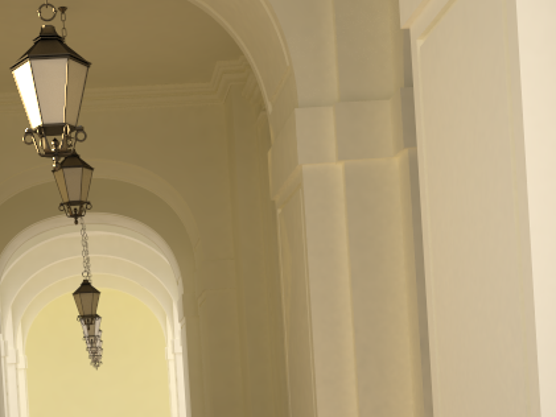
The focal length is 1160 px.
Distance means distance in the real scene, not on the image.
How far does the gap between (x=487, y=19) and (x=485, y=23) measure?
0.10 ft

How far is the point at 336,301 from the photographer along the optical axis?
29.1ft

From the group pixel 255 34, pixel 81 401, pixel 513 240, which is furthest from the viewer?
pixel 81 401

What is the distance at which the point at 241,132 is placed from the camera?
16.7 metres

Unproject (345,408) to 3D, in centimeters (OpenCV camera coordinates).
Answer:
(52, 150, 874)

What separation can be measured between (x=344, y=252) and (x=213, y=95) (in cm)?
910

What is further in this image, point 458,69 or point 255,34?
point 255,34

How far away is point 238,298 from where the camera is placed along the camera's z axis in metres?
17.1

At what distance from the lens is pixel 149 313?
43.6m

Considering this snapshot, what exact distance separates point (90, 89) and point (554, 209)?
534 inches

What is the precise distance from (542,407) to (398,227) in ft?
15.3

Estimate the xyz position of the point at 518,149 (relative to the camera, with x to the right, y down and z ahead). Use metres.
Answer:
(0.89, -0.20, 4.55)

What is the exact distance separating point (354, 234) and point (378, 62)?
1.30 metres

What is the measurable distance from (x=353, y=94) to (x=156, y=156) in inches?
346

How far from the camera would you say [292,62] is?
30.0 ft

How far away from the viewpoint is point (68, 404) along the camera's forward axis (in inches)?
1677

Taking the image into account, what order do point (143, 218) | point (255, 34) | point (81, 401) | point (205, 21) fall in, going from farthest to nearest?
point (81, 401) → point (143, 218) → point (205, 21) → point (255, 34)

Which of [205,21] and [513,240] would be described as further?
[205,21]

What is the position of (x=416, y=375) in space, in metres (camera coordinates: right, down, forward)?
(1.03, 1.23, 8.60)

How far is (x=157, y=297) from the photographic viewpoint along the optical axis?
1359 inches

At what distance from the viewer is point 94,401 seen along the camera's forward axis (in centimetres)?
4274

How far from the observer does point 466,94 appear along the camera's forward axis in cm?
514

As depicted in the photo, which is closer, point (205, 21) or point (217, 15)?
point (217, 15)
